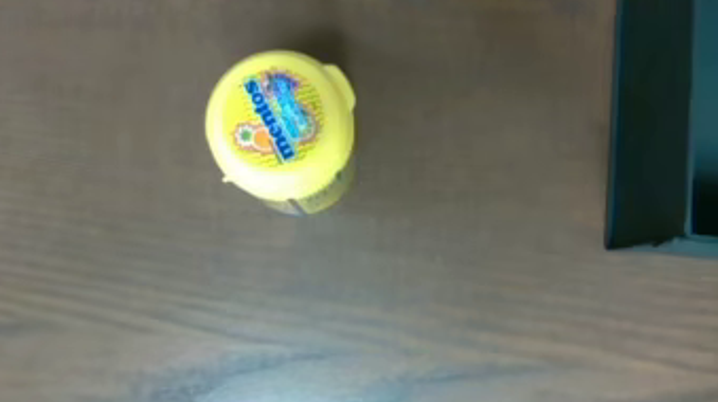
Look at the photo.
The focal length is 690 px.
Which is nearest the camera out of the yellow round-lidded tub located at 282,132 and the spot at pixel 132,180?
The yellow round-lidded tub located at 282,132
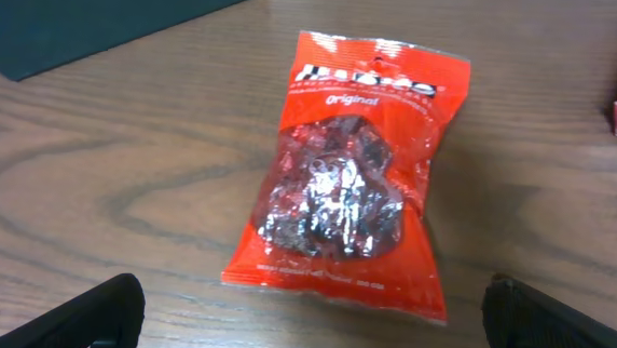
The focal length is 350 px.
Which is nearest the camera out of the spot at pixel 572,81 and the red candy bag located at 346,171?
The red candy bag located at 346,171
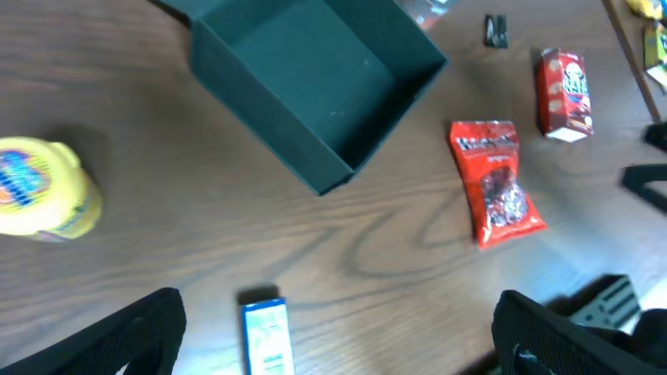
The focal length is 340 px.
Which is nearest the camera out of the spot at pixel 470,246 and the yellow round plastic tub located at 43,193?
The yellow round plastic tub located at 43,193
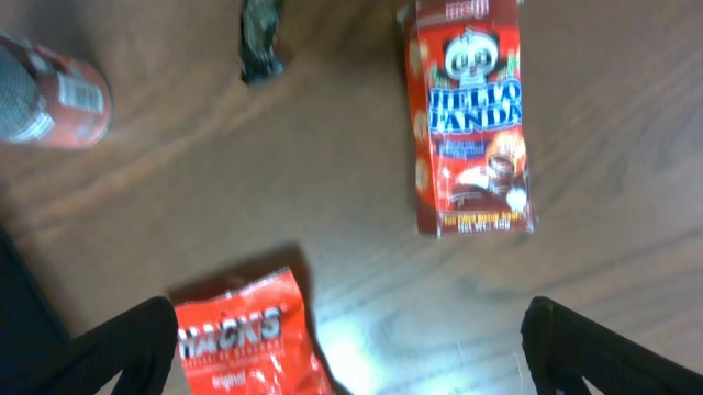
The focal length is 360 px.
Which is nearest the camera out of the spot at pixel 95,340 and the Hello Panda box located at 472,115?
The spot at pixel 95,340
